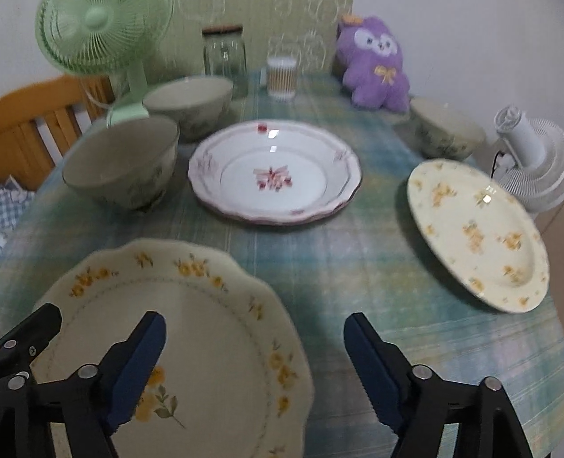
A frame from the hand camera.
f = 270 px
Any idea how far the plaid tabletop at (345, 259) is from point (332, 297)?
[1] 10.4 centimeters
[2] 3.9 centimeters
[3] 6.4 centimeters
[2] 3.9 centimeters
For this image, determine the depth of the plaid tabletop at (345, 259).
[1] 57.0 centimeters
[2] 89.7 centimeters
[3] 23.0 centimeters
[4] 36.2 centimeters
[3] 23.0 centimeters
Point (316, 163) and point (310, 73): which of them is farther from the lens?
[1] point (316, 163)
[2] point (310, 73)
[2] point (310, 73)
